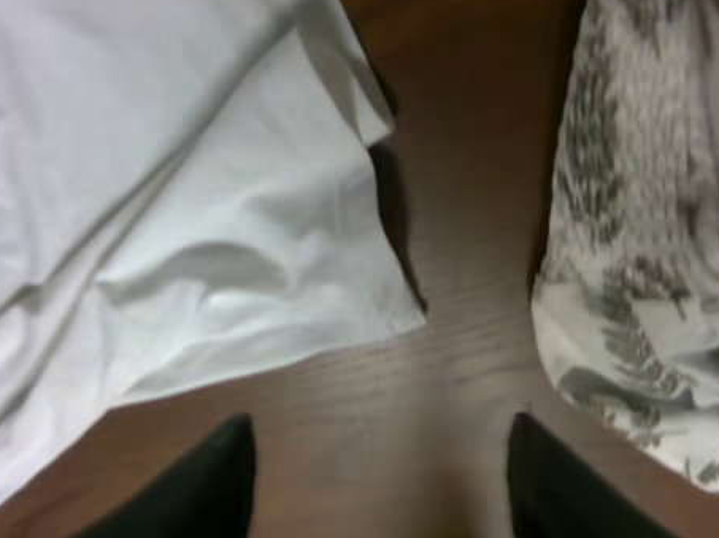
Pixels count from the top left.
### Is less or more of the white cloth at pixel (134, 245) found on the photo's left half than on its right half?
More

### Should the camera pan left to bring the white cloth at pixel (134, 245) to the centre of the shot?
Yes

